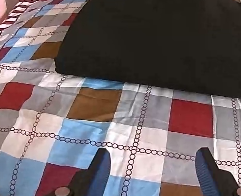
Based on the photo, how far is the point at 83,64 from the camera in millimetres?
345

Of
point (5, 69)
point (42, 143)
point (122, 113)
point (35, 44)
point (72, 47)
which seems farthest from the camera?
point (35, 44)

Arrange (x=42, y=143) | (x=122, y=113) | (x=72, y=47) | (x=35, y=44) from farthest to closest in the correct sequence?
(x=35, y=44)
(x=72, y=47)
(x=122, y=113)
(x=42, y=143)

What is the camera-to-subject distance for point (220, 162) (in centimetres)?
24.9

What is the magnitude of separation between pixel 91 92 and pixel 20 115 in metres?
0.127

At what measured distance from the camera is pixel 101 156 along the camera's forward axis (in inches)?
4.32

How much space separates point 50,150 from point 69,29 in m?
0.230

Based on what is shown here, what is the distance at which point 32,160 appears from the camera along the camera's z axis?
0.256m

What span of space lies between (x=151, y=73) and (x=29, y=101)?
0.692 ft

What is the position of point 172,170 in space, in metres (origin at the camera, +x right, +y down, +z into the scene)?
(0.065, 0.095, 0.247)

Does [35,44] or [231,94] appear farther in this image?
[35,44]

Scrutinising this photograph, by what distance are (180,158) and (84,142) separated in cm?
13.4

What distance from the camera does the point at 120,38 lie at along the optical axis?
0.352 meters

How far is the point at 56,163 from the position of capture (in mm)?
254

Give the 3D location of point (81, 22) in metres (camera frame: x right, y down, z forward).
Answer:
(-0.083, -0.150, 0.385)

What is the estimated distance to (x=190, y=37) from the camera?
0.348m

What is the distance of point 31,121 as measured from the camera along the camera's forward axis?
29.9 centimetres

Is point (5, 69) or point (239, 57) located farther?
point (5, 69)

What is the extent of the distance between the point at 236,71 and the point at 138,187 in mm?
253

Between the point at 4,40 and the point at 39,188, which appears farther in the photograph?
the point at 4,40

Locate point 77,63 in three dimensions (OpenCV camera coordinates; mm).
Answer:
(-77, -60, 346)

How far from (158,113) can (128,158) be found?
8.9 cm

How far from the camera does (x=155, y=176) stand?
0.797 feet
